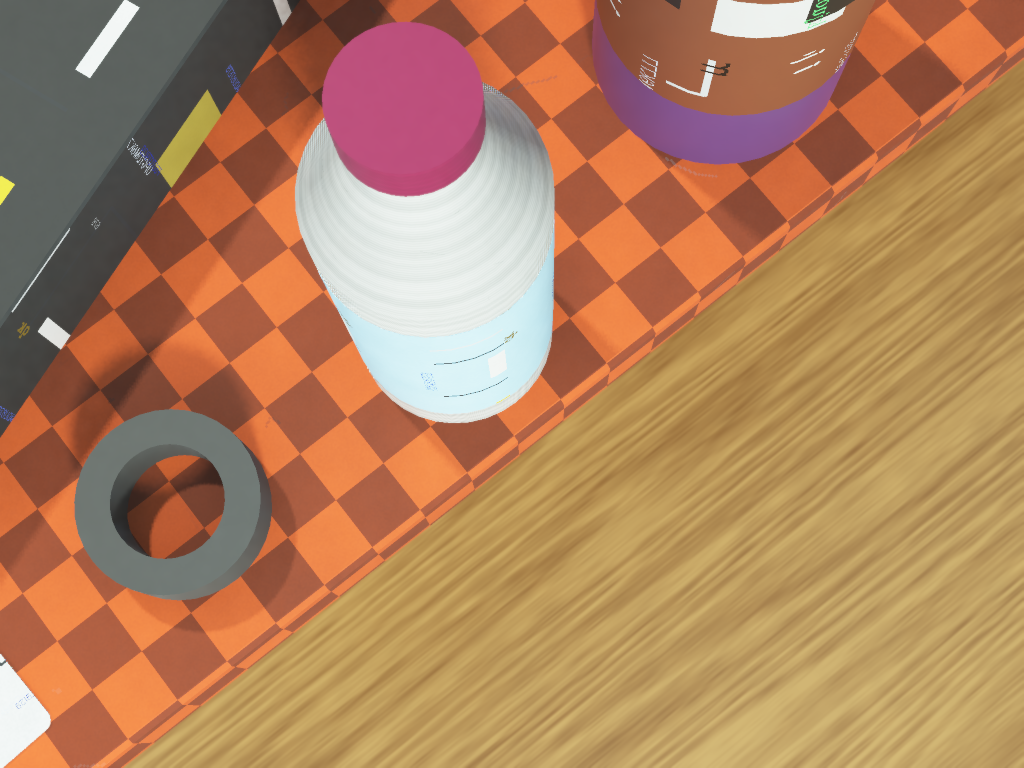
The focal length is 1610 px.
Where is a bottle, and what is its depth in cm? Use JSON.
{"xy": [431, 223], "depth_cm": 32.1}
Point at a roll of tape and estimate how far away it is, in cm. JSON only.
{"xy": [119, 479], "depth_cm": 45.1}
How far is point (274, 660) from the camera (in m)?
1.174
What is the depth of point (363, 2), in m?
0.496
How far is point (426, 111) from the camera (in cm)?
29.8
